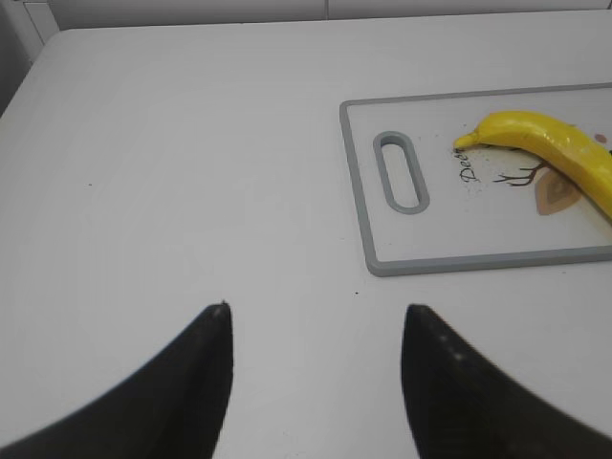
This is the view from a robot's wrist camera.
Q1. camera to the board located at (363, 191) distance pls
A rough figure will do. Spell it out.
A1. Forty-four centimetres.

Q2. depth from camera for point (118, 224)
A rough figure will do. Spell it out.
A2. Forty-three centimetres.

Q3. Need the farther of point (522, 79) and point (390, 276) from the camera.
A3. Point (522, 79).

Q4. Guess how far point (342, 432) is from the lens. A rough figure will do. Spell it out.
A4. Thirty-one centimetres.

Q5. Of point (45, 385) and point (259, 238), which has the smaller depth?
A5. Point (45, 385).

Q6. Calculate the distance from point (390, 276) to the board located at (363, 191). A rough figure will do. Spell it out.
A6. Nine centimetres.

